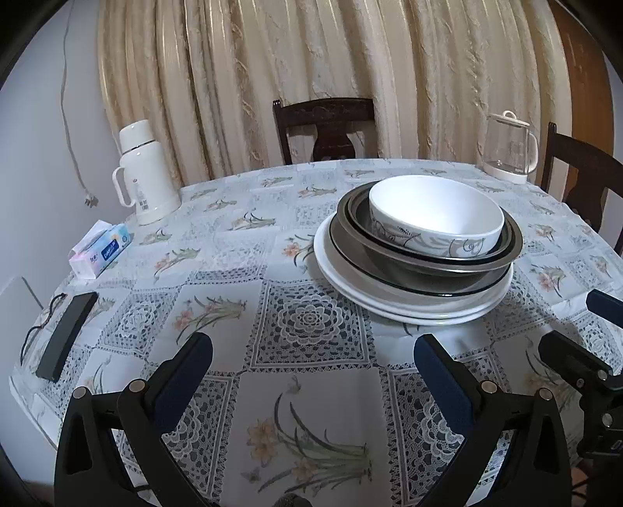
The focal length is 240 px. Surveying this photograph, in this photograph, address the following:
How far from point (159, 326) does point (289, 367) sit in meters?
0.149

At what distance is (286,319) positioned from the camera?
203 mm

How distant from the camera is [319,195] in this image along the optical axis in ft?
1.430

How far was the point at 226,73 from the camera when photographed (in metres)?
0.600

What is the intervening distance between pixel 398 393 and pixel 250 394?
0.333ft

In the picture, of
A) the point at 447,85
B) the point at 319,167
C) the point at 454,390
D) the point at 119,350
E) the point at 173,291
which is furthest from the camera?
the point at 447,85

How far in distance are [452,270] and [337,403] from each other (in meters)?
0.110

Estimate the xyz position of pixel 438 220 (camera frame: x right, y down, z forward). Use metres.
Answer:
(0.120, -0.041, 0.203)

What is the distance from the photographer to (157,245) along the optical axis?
36.0 centimetres

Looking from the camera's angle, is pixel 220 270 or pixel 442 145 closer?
pixel 220 270

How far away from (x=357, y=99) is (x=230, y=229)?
0.695 m

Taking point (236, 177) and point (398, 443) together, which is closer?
point (398, 443)

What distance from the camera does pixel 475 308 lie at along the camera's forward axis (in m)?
0.138

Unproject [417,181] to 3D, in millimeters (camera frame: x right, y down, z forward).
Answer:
(101, -79, 206)

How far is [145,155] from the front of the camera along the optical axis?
0.397 meters

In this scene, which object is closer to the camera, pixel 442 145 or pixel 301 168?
pixel 301 168

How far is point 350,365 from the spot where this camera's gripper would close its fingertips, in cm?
5.5

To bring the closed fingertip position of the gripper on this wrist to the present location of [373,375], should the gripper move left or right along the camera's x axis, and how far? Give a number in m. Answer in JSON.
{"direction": "right", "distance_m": 0.043}

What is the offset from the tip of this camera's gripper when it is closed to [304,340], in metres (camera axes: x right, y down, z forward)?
(-0.006, 0.025, 0.052)

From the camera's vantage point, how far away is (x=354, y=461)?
0.104m

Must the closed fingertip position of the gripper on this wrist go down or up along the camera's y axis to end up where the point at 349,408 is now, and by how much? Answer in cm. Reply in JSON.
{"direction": "down", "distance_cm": 5.8}

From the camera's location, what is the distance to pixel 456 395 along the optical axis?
0.065 meters

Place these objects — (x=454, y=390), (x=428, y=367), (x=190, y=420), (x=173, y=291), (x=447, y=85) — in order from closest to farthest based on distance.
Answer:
1. (x=454, y=390)
2. (x=428, y=367)
3. (x=190, y=420)
4. (x=173, y=291)
5. (x=447, y=85)

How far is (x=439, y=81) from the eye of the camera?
61.9 cm

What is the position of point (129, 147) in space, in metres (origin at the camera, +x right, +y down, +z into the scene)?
(-0.411, -0.262, 0.372)

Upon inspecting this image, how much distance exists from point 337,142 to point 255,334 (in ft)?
2.647

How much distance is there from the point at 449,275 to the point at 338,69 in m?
0.891
